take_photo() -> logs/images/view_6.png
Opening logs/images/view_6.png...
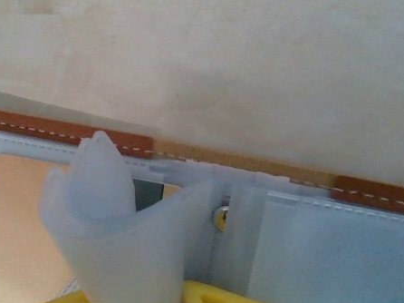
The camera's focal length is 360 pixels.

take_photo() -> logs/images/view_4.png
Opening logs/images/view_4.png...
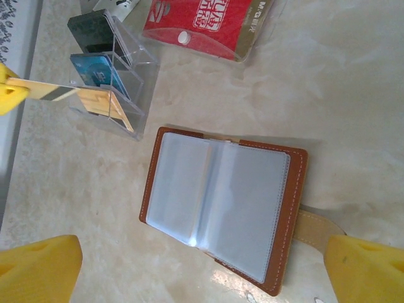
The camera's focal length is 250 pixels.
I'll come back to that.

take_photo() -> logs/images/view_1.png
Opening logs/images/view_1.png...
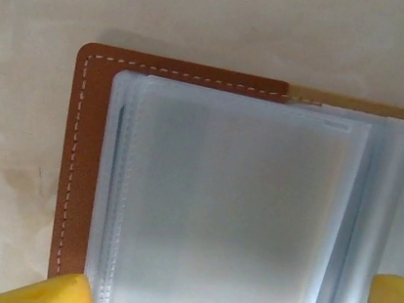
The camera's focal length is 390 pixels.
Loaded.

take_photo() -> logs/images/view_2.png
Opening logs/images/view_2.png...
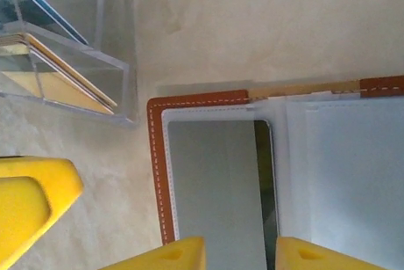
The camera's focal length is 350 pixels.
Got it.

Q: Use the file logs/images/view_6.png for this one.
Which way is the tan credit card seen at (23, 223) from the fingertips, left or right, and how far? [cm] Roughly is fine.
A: Left by 4 centimetres.
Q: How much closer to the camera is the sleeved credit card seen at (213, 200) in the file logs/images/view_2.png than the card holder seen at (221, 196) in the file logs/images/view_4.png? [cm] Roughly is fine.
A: 7 centimetres.
